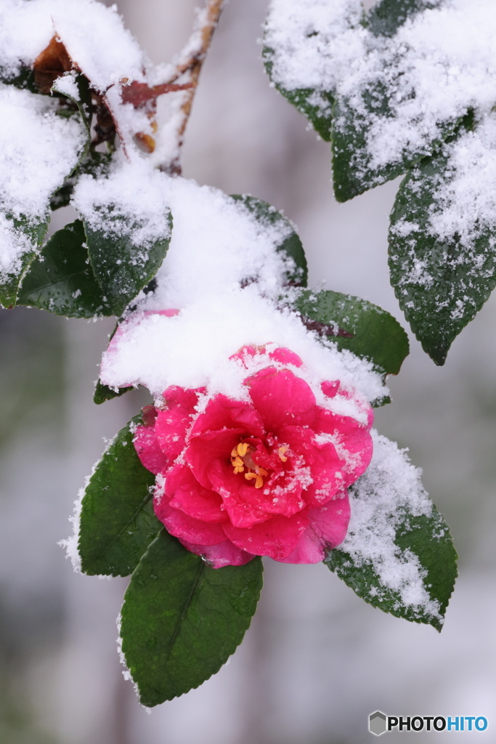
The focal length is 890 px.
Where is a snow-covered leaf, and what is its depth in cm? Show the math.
Pixel: (396, 543)
Edge pixels: (372, 431), (415, 621)
Size in the image = sqrt((415 - 372)^2 + (621 - 431)^2) = 195 px
Actual size: about 5.7 cm
Depth = focal length * actual size / size in the image = 890 * 5.7 / 195 = 26.0 cm
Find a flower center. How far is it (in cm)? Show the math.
Pixel: (249, 463)
Edge pixels: (230, 457), (284, 462)
Size in the image = sqrt((284 - 230)^2 + (462 - 457)^2) = 54 px
Actual size: about 1.5 cm
Depth = focal length * actual size / size in the image = 890 * 1.5 / 54 = 24.7 cm
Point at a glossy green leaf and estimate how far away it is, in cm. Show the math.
Pixel: (183, 617)
Edge pixels: (140, 700), (211, 568)
Size in the image = sqrt((211 - 140)^2 + (700 - 568)^2) = 150 px
Actual size: about 4.2 cm
Depth = focal length * actual size / size in the image = 890 * 4.2 / 150 = 24.9 cm
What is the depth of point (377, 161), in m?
0.256
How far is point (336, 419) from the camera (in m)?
0.245
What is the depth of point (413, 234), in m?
0.255
